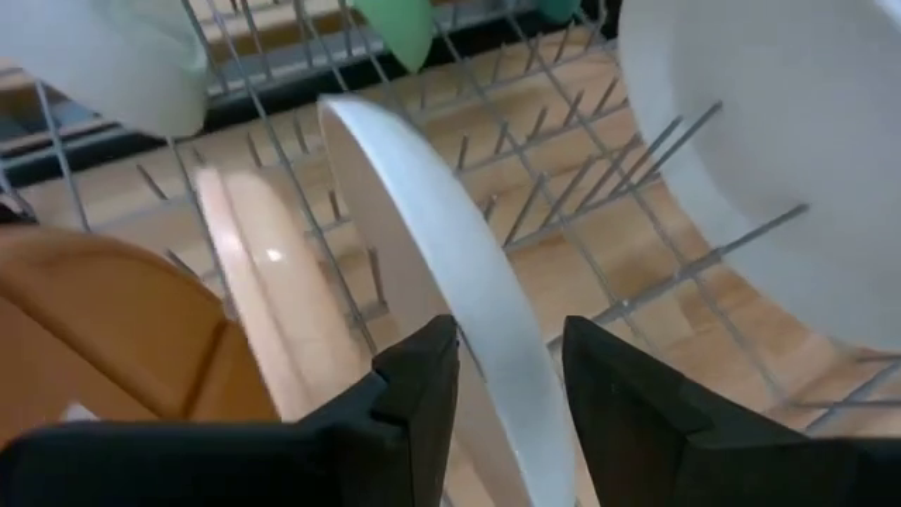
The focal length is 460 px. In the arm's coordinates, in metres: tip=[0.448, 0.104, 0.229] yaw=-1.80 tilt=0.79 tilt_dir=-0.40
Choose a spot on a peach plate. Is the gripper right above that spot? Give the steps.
Peach plate: pixel (268, 295)
Spot straight below the gripper: (489, 344)
Offset right in the picture ≈ -0.059 m
Offset up in the picture ≈ 0.015 m
Picture right, in the arm's axes = (cos(yaw), sin(yaw)) = (cos(-1.80), sin(-1.80)) = (-0.227, -0.974)
Picture up, in the arm's axes = (-sin(yaw), cos(yaw)) = (0.974, -0.227)
Move = offset right × picture right + offset up × picture up = -0.059 × (-0.227, -0.974) + 0.015 × (0.974, -0.227) = (0.028, 0.054) m
New position = tip + move = (0.448, 0.104) + (0.028, 0.054) = (0.476, 0.158) m
Distance to move = √(0.028² + 0.054²) = 0.061 m
Lined up (within 0.02 m)? 0.061 ≥ 0.02, so no
